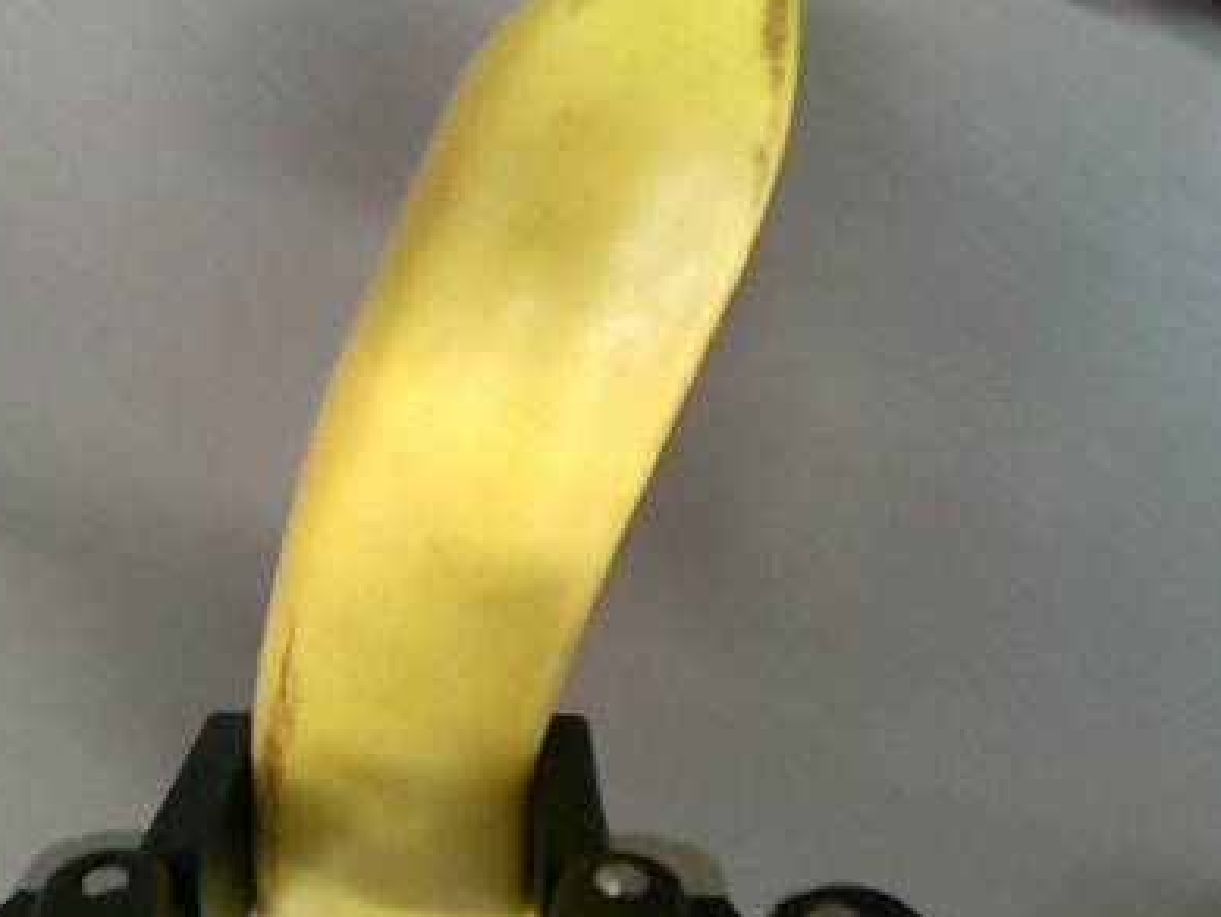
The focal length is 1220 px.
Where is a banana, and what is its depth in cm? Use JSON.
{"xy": [572, 233], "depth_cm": 11.5}
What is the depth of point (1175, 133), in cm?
18.7
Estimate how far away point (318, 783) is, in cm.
13.5
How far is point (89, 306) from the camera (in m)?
0.201
